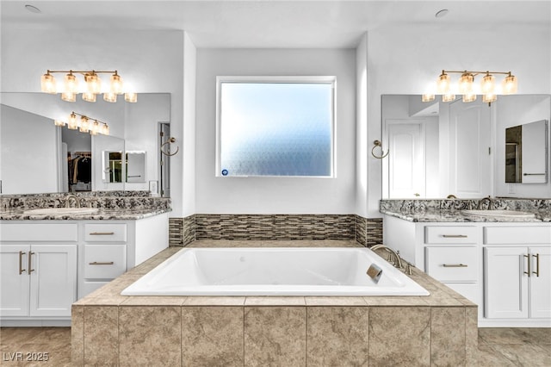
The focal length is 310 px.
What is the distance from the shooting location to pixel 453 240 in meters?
2.26

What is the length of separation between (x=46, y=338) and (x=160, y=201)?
1.24m

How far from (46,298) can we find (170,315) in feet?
4.69

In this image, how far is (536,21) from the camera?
264 cm

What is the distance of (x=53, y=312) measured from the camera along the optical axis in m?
2.27

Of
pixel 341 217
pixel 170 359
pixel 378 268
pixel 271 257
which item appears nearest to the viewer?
pixel 170 359

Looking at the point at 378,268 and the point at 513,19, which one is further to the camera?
the point at 513,19

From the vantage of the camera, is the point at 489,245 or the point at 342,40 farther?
the point at 342,40

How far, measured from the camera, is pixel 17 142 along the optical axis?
2.70 meters

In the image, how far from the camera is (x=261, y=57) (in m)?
3.05

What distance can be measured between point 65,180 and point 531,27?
4288 mm

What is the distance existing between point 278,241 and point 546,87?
2776 millimetres

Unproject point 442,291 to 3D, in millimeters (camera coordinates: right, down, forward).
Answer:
(898, 579, 1673)

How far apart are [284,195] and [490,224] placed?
5.54ft

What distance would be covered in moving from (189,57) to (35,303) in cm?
234

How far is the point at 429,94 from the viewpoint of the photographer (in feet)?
9.05

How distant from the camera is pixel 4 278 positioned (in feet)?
7.43

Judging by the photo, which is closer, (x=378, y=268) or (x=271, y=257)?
(x=378, y=268)

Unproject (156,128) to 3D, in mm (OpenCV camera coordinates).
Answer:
(-1066, -489, 2791)

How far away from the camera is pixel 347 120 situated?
3.08m

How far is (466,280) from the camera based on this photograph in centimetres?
226

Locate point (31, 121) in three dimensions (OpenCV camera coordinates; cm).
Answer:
(-215, -54, 275)

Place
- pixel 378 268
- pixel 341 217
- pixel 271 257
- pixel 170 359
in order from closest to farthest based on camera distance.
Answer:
pixel 170 359
pixel 378 268
pixel 271 257
pixel 341 217
